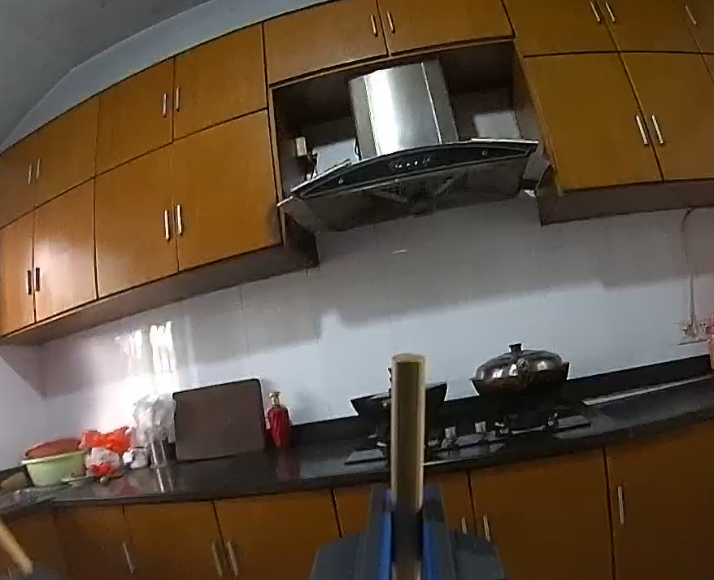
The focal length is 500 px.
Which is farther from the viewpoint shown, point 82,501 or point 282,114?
point 282,114

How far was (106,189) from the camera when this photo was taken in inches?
72.62

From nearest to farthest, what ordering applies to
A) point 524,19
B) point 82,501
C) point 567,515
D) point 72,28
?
point 567,515, point 82,501, point 524,19, point 72,28

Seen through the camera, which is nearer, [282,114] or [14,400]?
[282,114]

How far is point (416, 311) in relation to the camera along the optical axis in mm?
1884

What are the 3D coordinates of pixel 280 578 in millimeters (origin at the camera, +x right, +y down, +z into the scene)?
(-242, 831, 1278)

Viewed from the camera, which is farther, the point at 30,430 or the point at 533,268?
the point at 30,430

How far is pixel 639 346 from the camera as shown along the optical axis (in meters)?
1.680

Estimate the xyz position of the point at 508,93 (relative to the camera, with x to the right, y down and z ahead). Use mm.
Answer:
(607, -848, 1924)

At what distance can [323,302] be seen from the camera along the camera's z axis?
1.969 m

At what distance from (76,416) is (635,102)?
277.5 cm

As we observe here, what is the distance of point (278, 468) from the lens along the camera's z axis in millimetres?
1499

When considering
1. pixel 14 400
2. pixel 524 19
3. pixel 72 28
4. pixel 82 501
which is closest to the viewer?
pixel 82 501

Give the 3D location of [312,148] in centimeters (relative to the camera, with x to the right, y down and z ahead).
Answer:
(-19.3, -60.3, 206.1)

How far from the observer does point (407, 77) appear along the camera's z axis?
169.8cm

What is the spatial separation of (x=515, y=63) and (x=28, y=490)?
262.8 cm

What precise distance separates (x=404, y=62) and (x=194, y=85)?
0.816m

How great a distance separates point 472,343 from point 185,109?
144.2 centimetres

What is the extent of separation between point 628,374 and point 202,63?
2064mm

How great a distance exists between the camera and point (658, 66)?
1461 millimetres

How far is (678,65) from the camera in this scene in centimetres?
144.6

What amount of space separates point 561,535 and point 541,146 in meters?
1.223

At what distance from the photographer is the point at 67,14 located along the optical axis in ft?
5.426
